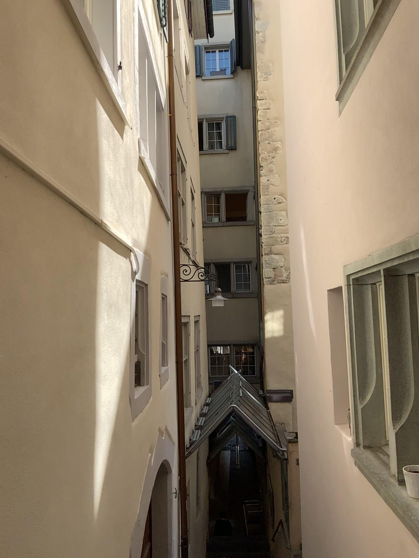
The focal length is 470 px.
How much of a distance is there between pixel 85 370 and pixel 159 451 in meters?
2.55

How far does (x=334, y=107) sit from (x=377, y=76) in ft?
3.58

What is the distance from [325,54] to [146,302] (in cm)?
275

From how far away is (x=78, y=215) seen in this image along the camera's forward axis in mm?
2293

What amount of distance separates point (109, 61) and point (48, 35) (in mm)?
1344

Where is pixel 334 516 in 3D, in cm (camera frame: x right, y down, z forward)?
(98, 190, 370)

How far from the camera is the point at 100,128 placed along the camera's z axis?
2809 mm

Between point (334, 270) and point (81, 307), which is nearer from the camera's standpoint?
point (81, 307)

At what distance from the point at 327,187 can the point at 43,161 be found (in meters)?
2.74

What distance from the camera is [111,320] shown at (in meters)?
3.00

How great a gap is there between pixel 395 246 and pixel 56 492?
1966mm

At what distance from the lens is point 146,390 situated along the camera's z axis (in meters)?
4.24

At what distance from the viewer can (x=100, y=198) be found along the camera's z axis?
2695 mm

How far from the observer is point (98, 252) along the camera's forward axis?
2.71 metres

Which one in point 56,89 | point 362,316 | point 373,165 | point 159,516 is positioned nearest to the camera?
point 56,89

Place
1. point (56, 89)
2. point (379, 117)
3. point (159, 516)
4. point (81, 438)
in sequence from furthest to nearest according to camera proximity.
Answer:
point (159, 516) > point (379, 117) > point (81, 438) > point (56, 89)

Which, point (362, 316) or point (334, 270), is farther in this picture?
point (334, 270)

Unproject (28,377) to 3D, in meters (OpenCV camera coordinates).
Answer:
(-0.66, 0.36, 1.69)

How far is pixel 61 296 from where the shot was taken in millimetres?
2039

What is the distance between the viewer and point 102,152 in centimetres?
284

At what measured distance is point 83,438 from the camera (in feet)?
7.64

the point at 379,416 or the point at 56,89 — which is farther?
the point at 379,416

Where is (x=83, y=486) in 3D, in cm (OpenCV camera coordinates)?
(-63, 103, 230)
